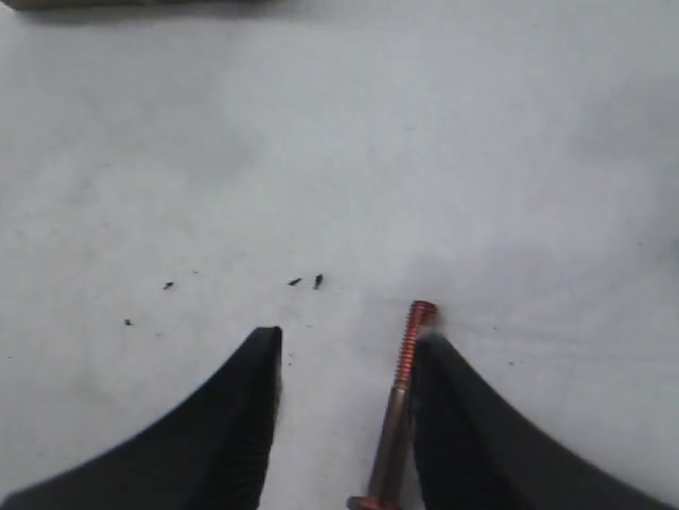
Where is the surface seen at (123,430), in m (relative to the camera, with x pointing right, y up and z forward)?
(-0.083, -0.074, 0.196)

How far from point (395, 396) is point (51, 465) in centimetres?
13.5

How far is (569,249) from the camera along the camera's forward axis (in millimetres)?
176

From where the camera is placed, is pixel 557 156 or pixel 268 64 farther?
pixel 268 64

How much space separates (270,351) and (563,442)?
0.364 feet

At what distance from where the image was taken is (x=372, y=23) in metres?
0.213

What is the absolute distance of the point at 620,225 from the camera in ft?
0.573

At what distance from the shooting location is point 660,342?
164mm

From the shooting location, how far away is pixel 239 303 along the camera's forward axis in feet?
0.648

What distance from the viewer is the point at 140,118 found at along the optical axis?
22.7 cm

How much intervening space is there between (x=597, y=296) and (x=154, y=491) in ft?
0.501

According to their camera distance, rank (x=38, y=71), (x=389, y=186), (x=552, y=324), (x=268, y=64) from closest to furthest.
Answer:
(x=552, y=324)
(x=389, y=186)
(x=268, y=64)
(x=38, y=71)

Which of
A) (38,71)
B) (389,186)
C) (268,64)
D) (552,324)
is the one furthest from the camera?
(38,71)

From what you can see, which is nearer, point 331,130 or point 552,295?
point 552,295

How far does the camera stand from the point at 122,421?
0.644 feet

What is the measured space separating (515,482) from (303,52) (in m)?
0.190

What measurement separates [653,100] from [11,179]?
263 millimetres

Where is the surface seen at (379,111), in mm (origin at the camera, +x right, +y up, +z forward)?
(13, 48, 203)

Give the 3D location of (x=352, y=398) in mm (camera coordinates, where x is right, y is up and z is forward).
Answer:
(2, -57, 180)

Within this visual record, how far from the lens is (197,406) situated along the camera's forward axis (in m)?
0.080

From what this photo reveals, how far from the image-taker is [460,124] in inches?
7.67

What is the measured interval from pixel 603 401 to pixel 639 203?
66mm

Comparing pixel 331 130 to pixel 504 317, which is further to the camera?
pixel 331 130
